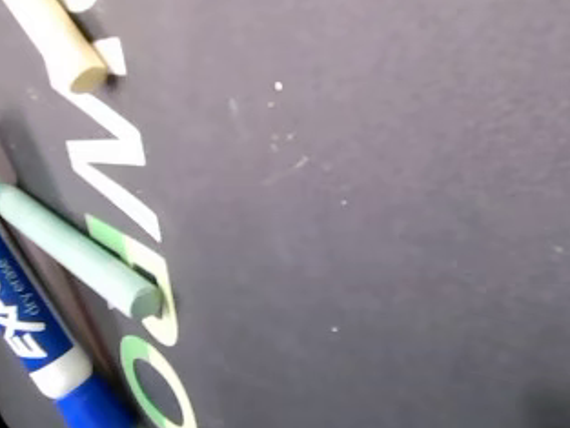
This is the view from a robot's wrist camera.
**From this vantage point, how far off is the spot at pixel (541, 183)? No need to be exact. Write numbers in words.**
Eight centimetres.

**Less than 5 centimetres between the lens and the spot at pixel (379, 175)?**
No.

**what is distance of the spot at pixel (376, 235) to the camera
No need to be exact. Write numbers in words.**
Ten centimetres.

**Looking at this photo, is the spot at pixel (234, 203) or the spot at pixel (508, 230) farther from where the picture was taken?**
The spot at pixel (234, 203).

**what is distance of the spot at pixel (306, 266) to the camera
No need to be exact. Write numbers in words.**
Twelve centimetres.

**How far is the spot at pixel (248, 183) from me, looking through this camera? No need to be exact. Write numbers in words.**
Twelve centimetres.

